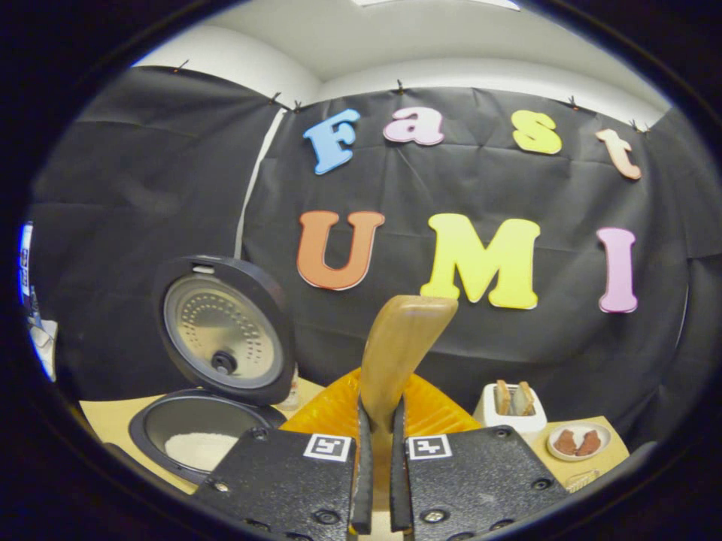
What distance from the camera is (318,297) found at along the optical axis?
2.483 feet

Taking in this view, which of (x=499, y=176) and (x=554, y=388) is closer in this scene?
(x=554, y=388)

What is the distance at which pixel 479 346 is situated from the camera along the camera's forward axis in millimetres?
594

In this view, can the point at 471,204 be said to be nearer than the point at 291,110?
Yes

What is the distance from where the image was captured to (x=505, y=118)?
644mm

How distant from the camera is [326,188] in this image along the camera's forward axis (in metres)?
0.816

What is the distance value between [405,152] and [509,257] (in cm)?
54.3

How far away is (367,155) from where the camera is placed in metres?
0.801

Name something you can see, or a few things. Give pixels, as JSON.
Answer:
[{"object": "cooker", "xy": [192, 440]}]

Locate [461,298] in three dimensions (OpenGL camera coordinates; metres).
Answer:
(0.289, -0.092, -0.647)

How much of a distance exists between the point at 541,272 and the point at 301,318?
763 millimetres

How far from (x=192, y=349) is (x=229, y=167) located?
2.734 feet

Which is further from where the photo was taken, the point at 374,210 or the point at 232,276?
the point at 374,210

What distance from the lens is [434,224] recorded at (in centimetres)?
71.0

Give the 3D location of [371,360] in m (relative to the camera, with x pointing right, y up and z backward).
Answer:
(0.004, -0.041, -0.091)

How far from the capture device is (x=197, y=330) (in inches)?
11.59

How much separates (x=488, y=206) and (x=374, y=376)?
0.740 metres

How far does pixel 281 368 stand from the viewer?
27.8 cm
